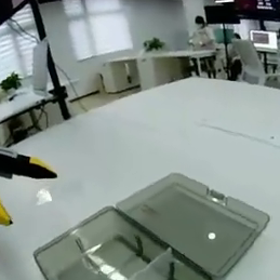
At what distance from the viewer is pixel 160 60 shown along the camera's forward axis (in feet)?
12.651

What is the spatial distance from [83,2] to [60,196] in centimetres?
537.1

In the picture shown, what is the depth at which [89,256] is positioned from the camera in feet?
0.831

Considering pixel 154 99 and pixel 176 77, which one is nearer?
pixel 154 99

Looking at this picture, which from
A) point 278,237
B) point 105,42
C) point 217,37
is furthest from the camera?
point 105,42

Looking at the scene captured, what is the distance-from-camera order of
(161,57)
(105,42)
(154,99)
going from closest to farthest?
(154,99), (161,57), (105,42)

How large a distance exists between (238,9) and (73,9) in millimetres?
3635

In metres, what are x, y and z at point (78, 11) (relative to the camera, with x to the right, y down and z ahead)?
(-1.309, -2.969, 4.445)

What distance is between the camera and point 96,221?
26.0 centimetres

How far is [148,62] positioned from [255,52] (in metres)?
2.280

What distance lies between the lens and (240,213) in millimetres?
252

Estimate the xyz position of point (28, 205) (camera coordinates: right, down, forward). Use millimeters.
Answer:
(-210, 116, 380)

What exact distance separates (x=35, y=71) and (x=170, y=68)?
3.331m

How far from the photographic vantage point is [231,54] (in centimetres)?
351.5

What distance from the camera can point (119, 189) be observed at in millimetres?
382

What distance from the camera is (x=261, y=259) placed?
208 millimetres

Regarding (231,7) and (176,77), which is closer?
(231,7)

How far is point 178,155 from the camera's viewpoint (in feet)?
1.512

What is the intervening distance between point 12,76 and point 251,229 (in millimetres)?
3486

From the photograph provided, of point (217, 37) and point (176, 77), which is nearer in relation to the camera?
point (217, 37)

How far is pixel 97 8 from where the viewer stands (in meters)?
4.650

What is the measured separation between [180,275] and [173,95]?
0.802 meters

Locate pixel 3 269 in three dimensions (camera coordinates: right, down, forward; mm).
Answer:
(-196, 173, 243)
